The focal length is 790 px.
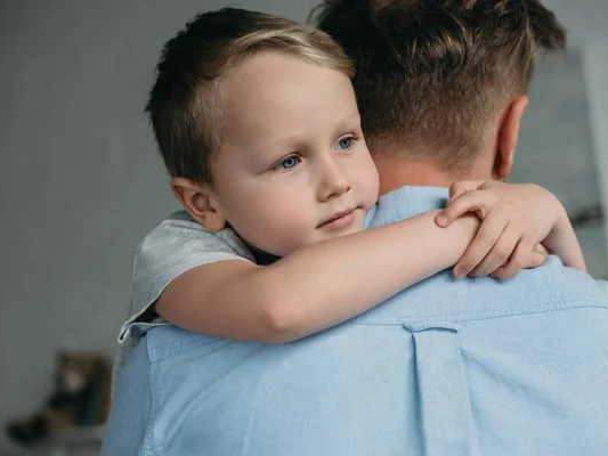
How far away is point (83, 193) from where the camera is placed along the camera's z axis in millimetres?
3668

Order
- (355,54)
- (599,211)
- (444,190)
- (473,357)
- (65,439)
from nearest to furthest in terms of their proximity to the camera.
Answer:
(473,357)
(444,190)
(355,54)
(599,211)
(65,439)

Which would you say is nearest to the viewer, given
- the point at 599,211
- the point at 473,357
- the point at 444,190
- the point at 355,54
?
the point at 473,357

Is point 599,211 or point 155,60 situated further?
point 155,60

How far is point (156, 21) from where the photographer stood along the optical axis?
11.7ft

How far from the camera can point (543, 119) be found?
267 centimetres

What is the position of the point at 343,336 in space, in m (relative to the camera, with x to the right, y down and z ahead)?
(0.04, 0.10, 0.75)

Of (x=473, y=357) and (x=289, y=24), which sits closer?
(x=473, y=357)

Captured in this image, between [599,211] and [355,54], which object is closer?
[355,54]

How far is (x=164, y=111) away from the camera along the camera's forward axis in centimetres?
101

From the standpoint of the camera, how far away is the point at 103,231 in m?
3.60

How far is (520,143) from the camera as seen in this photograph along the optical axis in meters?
2.70

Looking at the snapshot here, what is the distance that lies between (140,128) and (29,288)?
36.9 inches

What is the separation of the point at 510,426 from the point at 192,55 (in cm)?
55

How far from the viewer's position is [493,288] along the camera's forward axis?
2.57 feet

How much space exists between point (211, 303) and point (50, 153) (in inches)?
126

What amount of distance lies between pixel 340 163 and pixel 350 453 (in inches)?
13.6

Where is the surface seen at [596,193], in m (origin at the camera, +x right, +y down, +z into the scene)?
(0.97, -0.12, 2.63)

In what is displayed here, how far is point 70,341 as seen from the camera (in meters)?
3.63

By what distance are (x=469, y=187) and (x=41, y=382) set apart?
10.6 feet

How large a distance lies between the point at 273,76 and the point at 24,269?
3.17m

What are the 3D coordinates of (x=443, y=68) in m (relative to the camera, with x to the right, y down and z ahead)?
(0.18, -0.21, 1.04)

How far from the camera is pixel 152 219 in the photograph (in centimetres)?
349
